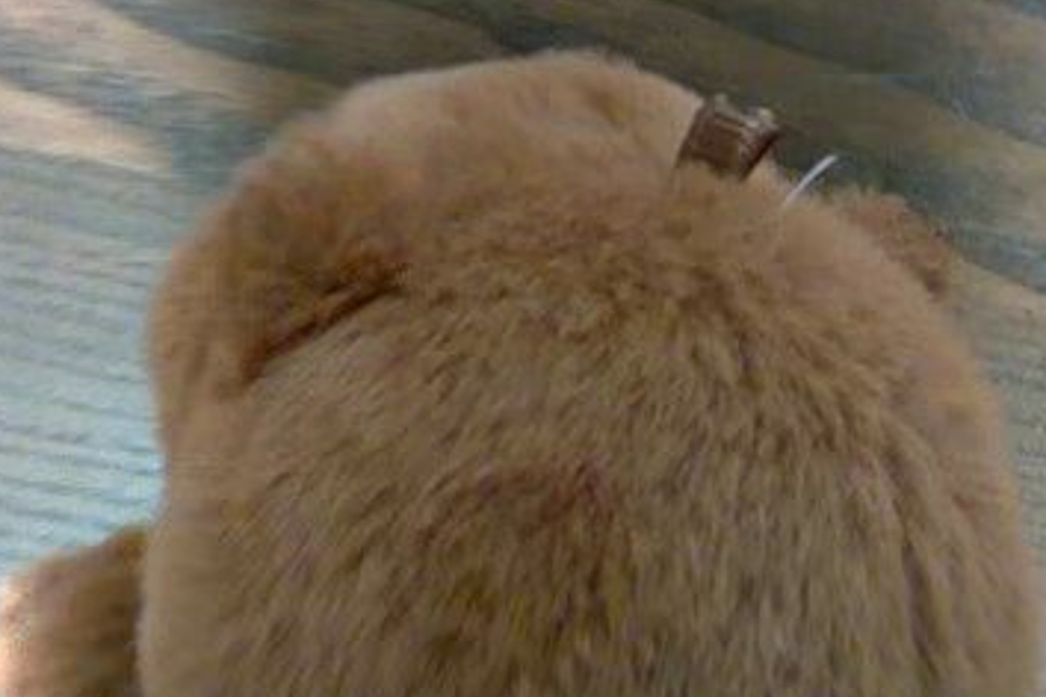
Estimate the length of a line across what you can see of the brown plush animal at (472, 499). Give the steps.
Actual span ~ 6.3 cm
Edge pixels: (167, 498), (1012, 501)
Apparent span = sqrt((1012 - 167)**2 + (501 - 498)**2) = 845 px
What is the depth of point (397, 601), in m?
0.064
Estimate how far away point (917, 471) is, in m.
0.069
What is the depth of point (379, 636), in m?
0.064
